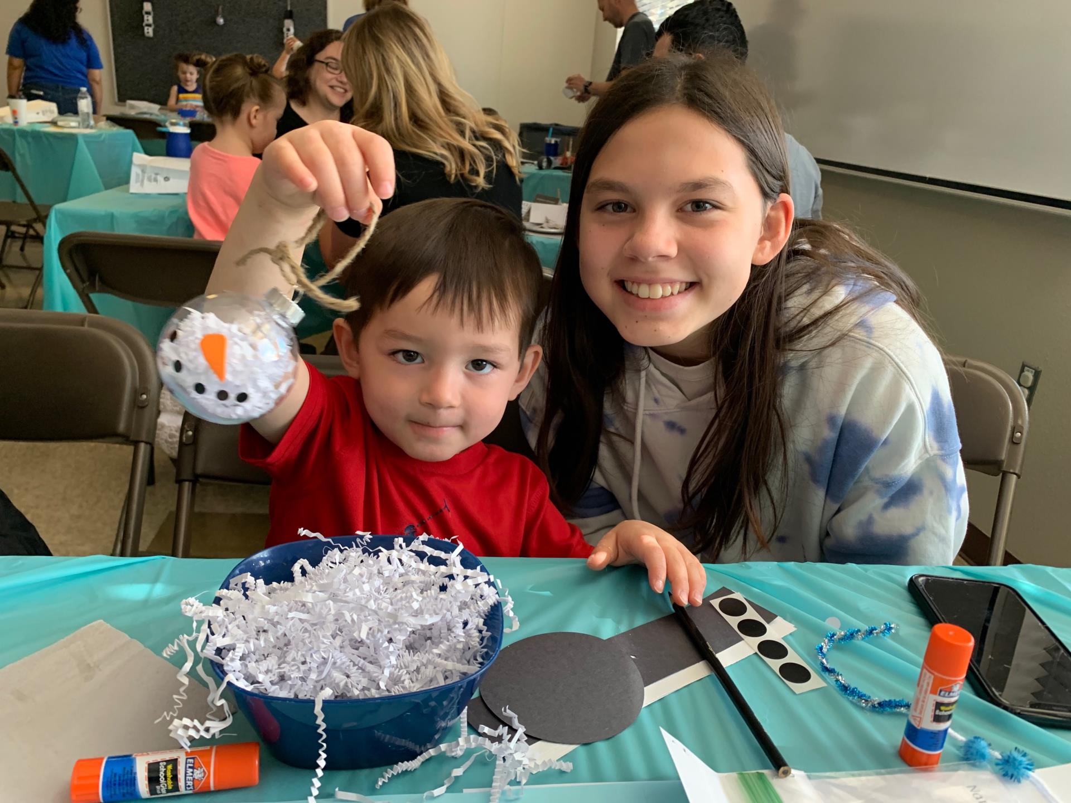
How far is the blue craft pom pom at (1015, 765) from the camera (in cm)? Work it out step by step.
Edges: (996, 764), (1033, 764)
True size across the view: about 2.8 cm
Size in the image = 1033 - 996 = 37 px
Focal length: about 780 px
Depth = focal length * true size / size in the image = 780 * 2.8 / 37 = 59.0 cm
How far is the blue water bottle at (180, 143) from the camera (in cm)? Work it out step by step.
Edges: (178, 125), (178, 158)
True size across the view: about 15.3 cm
Size in the image = 158 - 125 = 33 px
Depth = focal length * true size / size in the image = 780 * 15.3 / 33 = 361.6 cm
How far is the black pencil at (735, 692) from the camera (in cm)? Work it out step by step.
Edges: (673, 603), (787, 777)
True size across the view: about 17.2 cm
Size in the image = sqrt((787 - 673)^2 + (777 - 603)^2) = 208 px
Depth = focal length * true size / size in the image = 780 * 17.2 / 208 = 64.5 cm
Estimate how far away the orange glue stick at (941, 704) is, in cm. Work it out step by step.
Edges: (955, 625), (917, 767)
True size across the view: about 10.7 cm
Size in the image = sqrt((955 - 917)^2 + (767 - 625)^2) = 147 px
Depth = focal length * true size / size in the image = 780 * 10.7 / 147 = 56.8 cm
